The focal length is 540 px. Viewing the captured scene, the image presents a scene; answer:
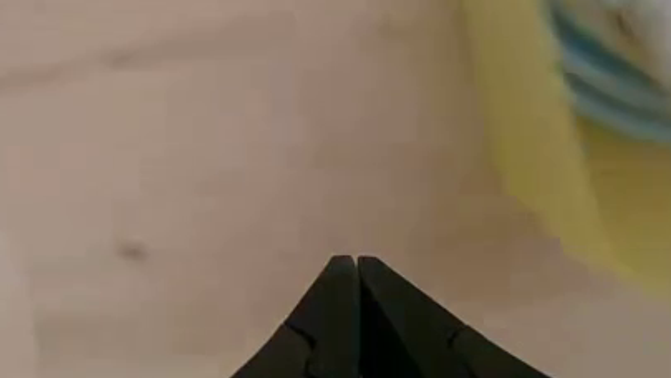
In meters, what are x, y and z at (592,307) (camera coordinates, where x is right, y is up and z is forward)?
(0.067, -0.031, 0.145)

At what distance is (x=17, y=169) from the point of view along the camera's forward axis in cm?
15.0

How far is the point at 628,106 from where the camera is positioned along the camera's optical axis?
14.0cm

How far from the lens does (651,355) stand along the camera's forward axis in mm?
144

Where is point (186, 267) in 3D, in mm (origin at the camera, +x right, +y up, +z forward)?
(-42, -22, 149)

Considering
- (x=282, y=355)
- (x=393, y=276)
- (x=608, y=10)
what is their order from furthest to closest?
(x=608, y=10) → (x=393, y=276) → (x=282, y=355)

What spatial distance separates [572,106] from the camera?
0.463ft

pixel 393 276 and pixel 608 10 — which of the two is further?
pixel 608 10

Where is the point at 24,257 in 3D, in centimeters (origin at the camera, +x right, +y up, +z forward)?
(-9.1, -2.0, 15.1)

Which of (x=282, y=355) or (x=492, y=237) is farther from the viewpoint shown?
(x=492, y=237)

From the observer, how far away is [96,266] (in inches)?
5.90

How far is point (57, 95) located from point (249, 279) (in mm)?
77

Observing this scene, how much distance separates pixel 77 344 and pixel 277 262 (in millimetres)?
64

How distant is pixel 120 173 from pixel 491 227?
10.3 centimetres

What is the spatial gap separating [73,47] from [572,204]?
0.144m

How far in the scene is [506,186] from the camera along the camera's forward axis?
14.5cm

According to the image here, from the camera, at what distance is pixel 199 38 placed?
5.78 inches

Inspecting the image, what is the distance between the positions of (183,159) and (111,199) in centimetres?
2.4

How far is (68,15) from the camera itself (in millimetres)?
148

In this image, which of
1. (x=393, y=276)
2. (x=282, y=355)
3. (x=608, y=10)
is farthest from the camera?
(x=608, y=10)

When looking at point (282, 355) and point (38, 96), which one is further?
point (38, 96)

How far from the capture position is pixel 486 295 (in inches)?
5.73

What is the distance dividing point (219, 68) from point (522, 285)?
0.101 metres
